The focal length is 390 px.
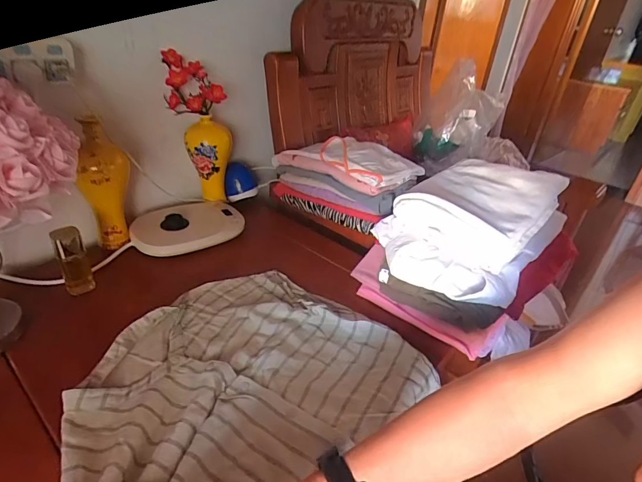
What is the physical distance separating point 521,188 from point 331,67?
607 millimetres

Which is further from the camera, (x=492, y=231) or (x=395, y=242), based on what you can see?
(x=395, y=242)

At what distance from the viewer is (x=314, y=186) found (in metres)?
0.823

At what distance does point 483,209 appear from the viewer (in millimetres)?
598

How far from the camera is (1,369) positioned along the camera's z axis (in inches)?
21.06

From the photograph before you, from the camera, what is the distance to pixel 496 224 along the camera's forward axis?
0.568 metres

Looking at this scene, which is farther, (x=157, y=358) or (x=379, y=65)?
(x=379, y=65)

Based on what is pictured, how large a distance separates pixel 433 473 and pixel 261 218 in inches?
25.41

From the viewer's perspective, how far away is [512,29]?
217.0 cm

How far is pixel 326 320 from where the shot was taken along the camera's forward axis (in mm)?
619

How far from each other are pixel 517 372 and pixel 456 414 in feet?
0.219

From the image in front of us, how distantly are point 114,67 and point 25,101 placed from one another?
28.3 cm

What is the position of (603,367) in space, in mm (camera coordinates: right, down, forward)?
(202, 90, 280)

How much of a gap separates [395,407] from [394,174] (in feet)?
1.413

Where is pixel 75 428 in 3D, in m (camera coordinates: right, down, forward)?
(-0.283, 0.216, 0.450)

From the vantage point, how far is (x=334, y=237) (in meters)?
0.866

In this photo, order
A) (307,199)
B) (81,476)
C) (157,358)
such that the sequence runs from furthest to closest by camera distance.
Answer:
(307,199), (157,358), (81,476)

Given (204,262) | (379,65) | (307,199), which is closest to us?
(204,262)

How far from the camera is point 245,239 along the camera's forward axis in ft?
2.756

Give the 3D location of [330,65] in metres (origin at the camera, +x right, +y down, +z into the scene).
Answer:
(0.025, -0.454, 1.015)

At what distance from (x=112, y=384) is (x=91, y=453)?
97 millimetres

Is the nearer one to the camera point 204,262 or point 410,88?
point 204,262

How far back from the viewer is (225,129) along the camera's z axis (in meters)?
0.846
